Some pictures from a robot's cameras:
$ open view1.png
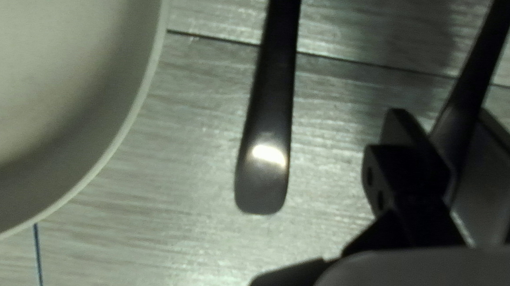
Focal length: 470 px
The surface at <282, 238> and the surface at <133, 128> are 3.2 inches apart.
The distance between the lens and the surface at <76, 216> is 7.9 inches.
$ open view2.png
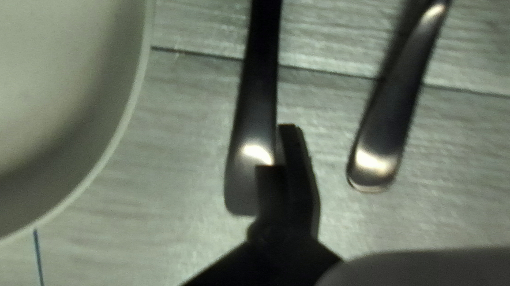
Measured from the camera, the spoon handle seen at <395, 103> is 7.0 inches away.
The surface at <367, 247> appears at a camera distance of 8.7 inches.
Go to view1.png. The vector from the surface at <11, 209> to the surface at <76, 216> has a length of 1.3 inches.
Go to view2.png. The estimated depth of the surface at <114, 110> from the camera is 6.2 inches.
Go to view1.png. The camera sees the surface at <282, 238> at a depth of 8.3 inches.
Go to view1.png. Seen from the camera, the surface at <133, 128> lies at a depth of 7.1 inches.
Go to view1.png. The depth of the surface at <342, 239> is 8.3 inches.
